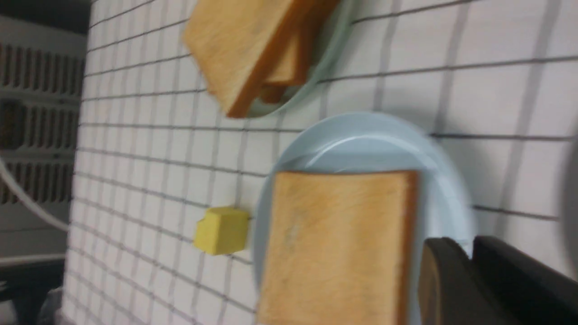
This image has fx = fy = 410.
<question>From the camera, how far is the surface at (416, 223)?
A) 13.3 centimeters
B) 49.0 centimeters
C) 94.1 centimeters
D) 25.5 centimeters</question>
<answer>D</answer>
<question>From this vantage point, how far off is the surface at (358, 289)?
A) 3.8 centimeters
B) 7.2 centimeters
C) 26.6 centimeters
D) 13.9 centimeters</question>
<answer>C</answer>
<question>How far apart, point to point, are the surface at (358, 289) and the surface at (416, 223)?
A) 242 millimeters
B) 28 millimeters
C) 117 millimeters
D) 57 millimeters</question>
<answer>D</answer>
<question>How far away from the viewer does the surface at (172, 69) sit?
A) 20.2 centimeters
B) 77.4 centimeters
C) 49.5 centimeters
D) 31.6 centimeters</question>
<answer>C</answer>
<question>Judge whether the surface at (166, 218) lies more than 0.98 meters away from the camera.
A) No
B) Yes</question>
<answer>A</answer>
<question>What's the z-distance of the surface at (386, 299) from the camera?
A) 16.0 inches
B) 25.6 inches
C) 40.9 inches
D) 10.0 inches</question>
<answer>D</answer>
